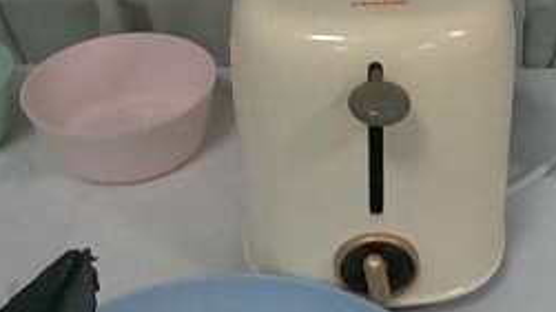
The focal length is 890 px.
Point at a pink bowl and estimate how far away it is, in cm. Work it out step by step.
Pixel: (118, 102)
Endpoints: (23, 108), (209, 108)
Size in the image = 209 - 23 = 186 px
Physical size ~ 11.4 cm
Distance = focal length * physical size / size in the image = 890 * 11.4 / 186 = 54.5 cm
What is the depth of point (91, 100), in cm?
58.3
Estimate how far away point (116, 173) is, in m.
0.513
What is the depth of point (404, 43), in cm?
36.0
